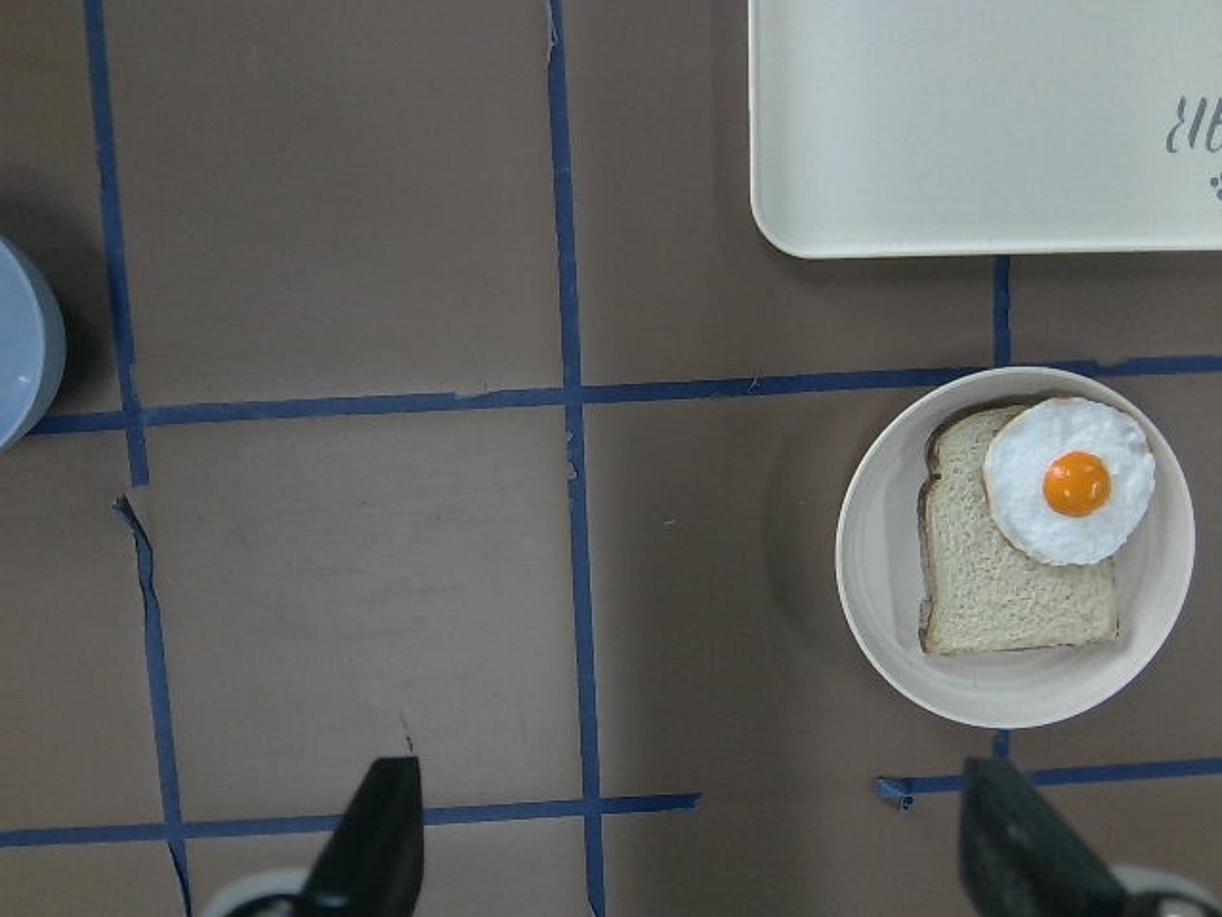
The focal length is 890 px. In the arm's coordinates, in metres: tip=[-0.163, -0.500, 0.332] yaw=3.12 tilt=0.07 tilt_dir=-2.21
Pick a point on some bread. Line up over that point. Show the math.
Bread: pixel (995, 600)
Where the gripper would land: (619, 529)
Gap right in the picture ~ 0.206 m
Gap up in the picture ~ -0.042 m
Picture right, in the arm's axes = (cos(yaw), sin(yaw)) = (cos(3.12), sin(3.12)) = (-1.000, 0.022)
Picture up, in the arm's axes = (-sin(yaw), cos(yaw)) = (-0.022, -1.000)
Move = gap right * picture right + gap up * picture up = 0.206 * (-1.000, 0.022) + (-0.042) * (-0.022, -1.000) = (-0.205, 0.047) m
Target = tip + move = (-0.163, -0.500) + (-0.205, 0.047) = (-0.368, -0.453) m
Length of the move = sqrt((-0.205)**2 + 0.047**2) = 0.210 m
Lined up already (within 0.02 m)? 0.210 >= 0.02, so no
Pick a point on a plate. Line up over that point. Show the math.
Plate: pixel (1020, 688)
Where the gripper would land: (619, 529)
Gap right in the picture ~ 0.225 m
Gap up in the picture ~ -0.094 m
Picture right, in the arm's axes = (cos(yaw), sin(yaw)) = (cos(3.12), sin(3.12)) = (-1.000, 0.022)
Picture up, in the arm's axes = (-sin(yaw), cos(yaw)) = (-0.022, -1.000)
Move = gap right * picture right + gap up * picture up = 0.225 * (-1.000, 0.022) + (-0.094) * (-0.022, -1.000) = (-0.223, 0.099) m
Target = tip + move = (-0.163, -0.500) + (-0.223, 0.099) = (-0.386, -0.401) m
Length of the move = sqrt((-0.223)**2 + 0.099**2) = 0.244 m
Lined up already (within 0.02 m)? 0.244 >= 0.02, so no
